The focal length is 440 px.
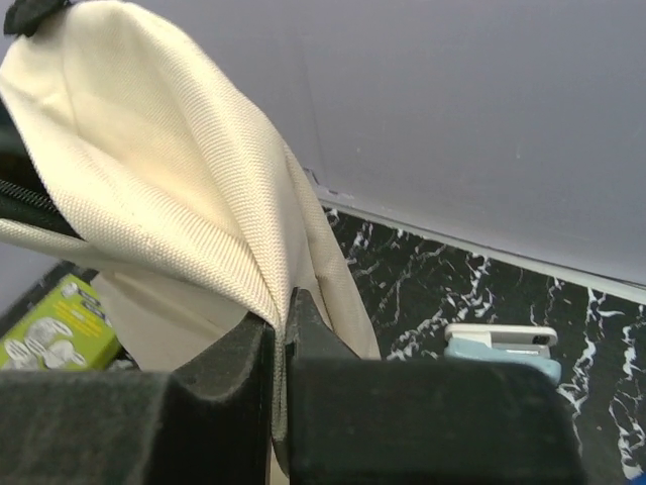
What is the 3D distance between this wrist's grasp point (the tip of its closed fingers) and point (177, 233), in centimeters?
4.4

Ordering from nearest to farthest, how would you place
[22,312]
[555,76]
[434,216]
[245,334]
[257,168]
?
1. [245,334]
2. [257,168]
3. [555,76]
4. [434,216]
5. [22,312]

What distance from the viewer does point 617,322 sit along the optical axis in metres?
0.45

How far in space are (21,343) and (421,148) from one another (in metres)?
0.55

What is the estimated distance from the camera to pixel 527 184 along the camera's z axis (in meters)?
0.47

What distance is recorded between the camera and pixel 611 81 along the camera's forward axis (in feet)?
1.19

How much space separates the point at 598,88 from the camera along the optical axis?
37.2 centimetres

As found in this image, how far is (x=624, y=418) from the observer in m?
0.39

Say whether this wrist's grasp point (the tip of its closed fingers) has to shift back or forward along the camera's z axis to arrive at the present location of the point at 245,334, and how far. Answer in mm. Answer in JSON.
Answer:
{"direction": "back", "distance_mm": 51}

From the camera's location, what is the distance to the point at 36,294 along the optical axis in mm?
662

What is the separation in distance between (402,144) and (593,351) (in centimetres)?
29.7

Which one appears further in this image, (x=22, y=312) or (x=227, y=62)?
(x=22, y=312)

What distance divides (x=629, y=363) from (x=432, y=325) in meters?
0.19

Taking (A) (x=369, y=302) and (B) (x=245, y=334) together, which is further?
(A) (x=369, y=302)

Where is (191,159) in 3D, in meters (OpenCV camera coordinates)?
(-0.042, -0.027, 0.139)

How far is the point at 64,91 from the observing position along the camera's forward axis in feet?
0.54

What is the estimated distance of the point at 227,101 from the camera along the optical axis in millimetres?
135

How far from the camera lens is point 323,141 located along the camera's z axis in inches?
23.65

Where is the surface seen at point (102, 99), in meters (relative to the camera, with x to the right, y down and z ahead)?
(-0.080, -0.052, 0.155)

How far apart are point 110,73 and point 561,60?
0.36 metres

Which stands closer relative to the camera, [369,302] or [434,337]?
[434,337]

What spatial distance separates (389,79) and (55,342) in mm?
510

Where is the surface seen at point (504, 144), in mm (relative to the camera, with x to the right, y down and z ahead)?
(186, -100, 456)

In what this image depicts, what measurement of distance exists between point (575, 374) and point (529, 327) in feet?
0.19

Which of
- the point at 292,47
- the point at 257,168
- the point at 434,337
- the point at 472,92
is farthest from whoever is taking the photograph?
the point at 292,47

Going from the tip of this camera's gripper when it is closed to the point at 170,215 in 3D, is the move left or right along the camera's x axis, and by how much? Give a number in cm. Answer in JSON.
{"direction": "left", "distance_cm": 3.2}

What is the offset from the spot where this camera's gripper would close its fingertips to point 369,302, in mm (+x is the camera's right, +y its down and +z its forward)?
(69, 53, 380)
